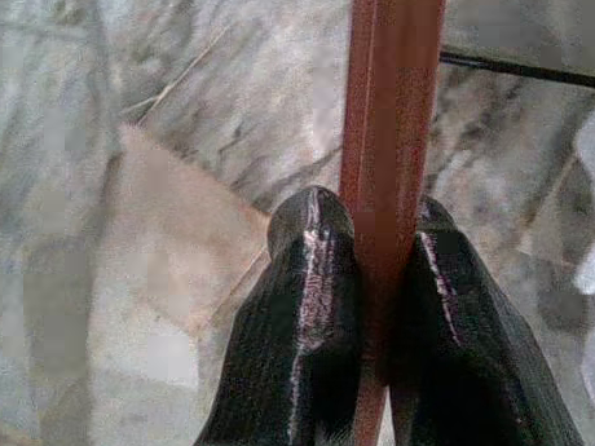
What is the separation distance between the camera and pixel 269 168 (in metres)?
0.783

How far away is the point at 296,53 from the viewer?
841 millimetres

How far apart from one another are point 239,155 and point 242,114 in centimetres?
7.0

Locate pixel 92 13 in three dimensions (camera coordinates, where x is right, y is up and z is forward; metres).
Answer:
(-0.318, 0.326, 0.816)

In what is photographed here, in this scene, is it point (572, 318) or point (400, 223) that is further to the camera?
point (572, 318)

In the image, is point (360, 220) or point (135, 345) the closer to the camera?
point (360, 220)

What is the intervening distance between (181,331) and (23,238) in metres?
0.279

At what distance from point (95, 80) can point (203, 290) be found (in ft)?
1.302

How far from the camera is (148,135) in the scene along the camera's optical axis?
815 millimetres

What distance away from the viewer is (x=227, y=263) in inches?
29.36

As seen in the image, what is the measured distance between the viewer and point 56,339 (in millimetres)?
733

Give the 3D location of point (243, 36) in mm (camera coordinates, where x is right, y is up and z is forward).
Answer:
(-88, 306, 857)

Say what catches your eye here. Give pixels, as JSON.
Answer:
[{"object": "pink hanger", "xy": [397, 56]}]

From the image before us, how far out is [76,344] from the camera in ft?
2.392

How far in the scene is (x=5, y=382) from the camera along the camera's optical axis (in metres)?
0.720

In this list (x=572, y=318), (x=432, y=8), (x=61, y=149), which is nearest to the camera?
(x=432, y=8)

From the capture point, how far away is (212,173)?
788 millimetres

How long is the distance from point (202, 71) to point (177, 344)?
0.426 metres
